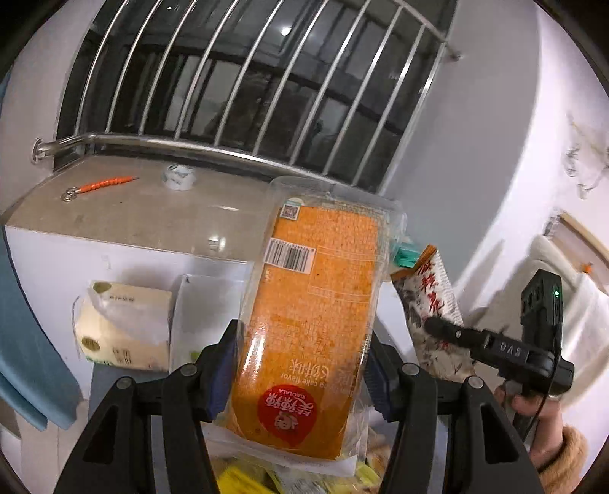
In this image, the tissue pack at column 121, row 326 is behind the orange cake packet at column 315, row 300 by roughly 10.2 centimeters.
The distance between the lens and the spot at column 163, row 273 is 30.7 centimeters.
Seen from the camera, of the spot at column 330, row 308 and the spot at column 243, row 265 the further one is the spot at column 243, row 265.
